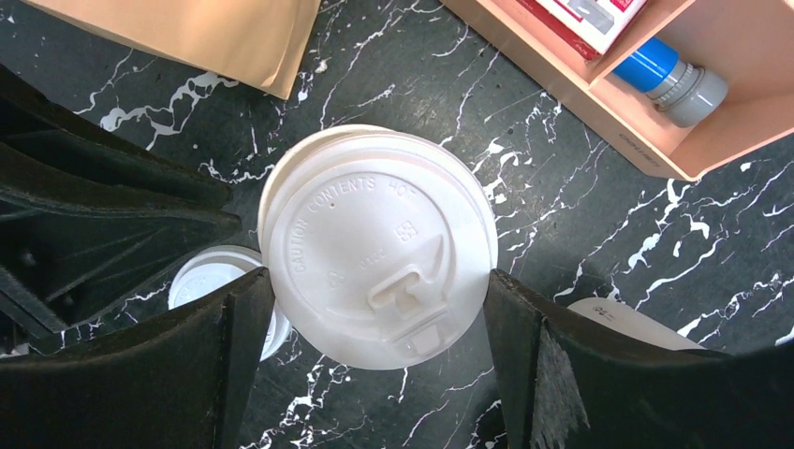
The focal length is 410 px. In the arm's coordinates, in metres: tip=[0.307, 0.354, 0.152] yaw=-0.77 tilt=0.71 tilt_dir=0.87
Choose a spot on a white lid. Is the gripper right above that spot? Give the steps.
White lid: pixel (378, 228)
Going straight down, the gripper lands at: (376, 276)
Error right in the image ≈ 0.002 m
Error up in the image ≈ 0.020 m
Image right, in the arm's axes = (cos(yaw), sin(yaw)) = (cos(-0.77), sin(-0.77)) = (0.718, -0.696)
Image up, in the arm's axes = (-sin(yaw), cos(yaw)) = (0.696, 0.718)
Move = error right × image right + error up × image up = 0.002 × (0.718, -0.696) + 0.020 × (0.696, 0.718) = (0.015, 0.013) m
New position = tip + move = (0.307, 0.354) + (0.015, 0.013) = (0.322, 0.367) m
Distance to move = √(0.015² + 0.013²) = 0.01985 m
Lined up (within 0.02 m)? 0.01985 < 0.02, so yes
